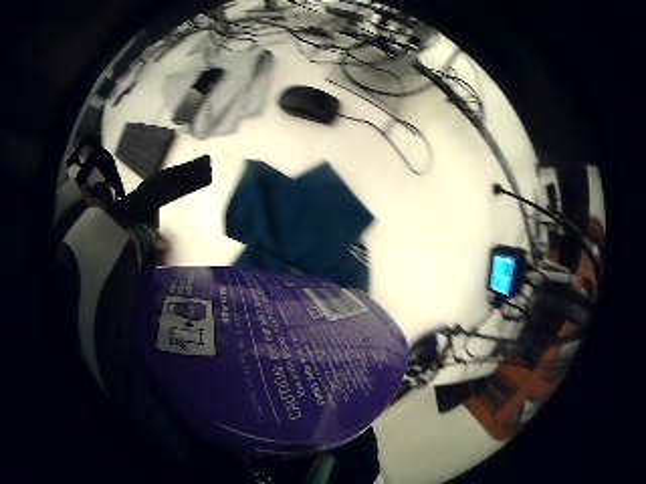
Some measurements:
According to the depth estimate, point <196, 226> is 218 mm from the camera.
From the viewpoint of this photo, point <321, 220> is 215 mm away.
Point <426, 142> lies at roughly 243 mm from the camera.
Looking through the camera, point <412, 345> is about 282 mm away.
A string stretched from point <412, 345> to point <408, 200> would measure 340 mm.
